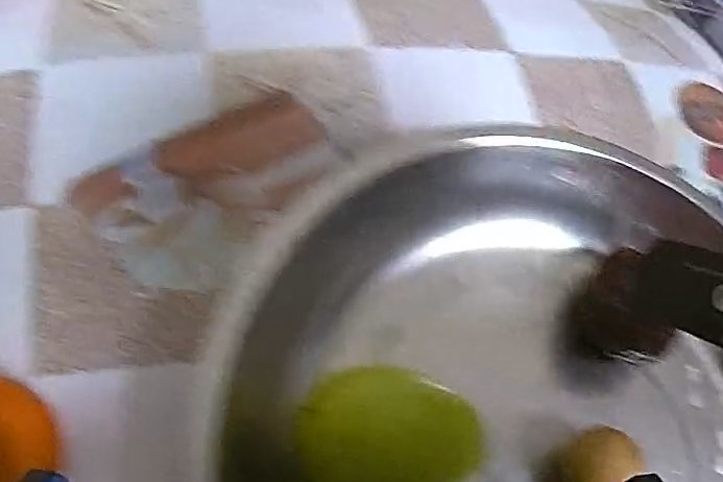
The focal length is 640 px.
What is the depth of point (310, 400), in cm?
16.1
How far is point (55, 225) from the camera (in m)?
0.198
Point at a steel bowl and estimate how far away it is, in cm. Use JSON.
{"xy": [546, 179], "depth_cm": 21.8}
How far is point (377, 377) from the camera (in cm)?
16.2
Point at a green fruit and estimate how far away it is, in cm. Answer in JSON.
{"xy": [389, 435], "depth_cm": 15.3}
